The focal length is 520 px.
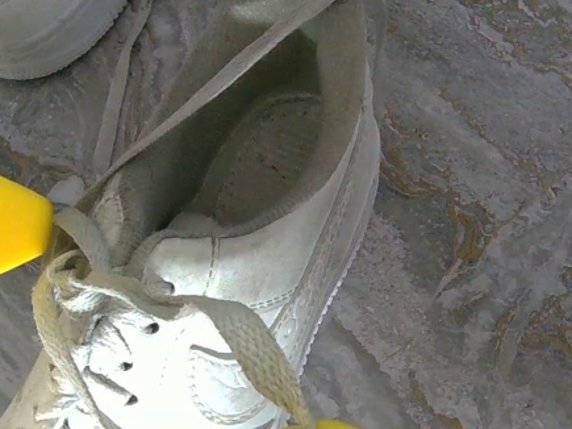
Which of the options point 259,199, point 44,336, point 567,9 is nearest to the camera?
point 44,336

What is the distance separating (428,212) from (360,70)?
103mm

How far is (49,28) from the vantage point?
0.266 m

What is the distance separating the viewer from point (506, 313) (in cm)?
22.4

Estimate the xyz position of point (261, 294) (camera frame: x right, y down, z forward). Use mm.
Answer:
(-7, 24, 153)

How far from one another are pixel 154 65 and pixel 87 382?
19.5 centimetres

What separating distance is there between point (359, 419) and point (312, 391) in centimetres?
2.3

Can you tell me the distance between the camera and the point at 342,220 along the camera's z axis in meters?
0.176

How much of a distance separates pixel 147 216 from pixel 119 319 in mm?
32

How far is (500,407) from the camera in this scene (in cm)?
21.0

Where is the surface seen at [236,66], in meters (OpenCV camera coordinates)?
(-0.014, -0.042, 0.152)

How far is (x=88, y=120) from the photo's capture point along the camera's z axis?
280 millimetres

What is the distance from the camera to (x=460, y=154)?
0.253 metres

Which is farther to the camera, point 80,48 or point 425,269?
point 80,48

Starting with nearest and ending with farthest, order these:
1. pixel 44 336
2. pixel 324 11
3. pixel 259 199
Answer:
pixel 44 336 < pixel 324 11 < pixel 259 199

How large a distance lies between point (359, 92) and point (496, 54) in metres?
0.148

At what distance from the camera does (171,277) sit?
0.137 meters

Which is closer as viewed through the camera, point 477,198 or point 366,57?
point 366,57

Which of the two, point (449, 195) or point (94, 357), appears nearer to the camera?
point (94, 357)

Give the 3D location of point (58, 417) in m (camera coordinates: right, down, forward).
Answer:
(-0.065, 0.058, 0.144)

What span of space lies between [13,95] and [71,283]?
0.202 m

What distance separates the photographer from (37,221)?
139 mm

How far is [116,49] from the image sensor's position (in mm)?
294
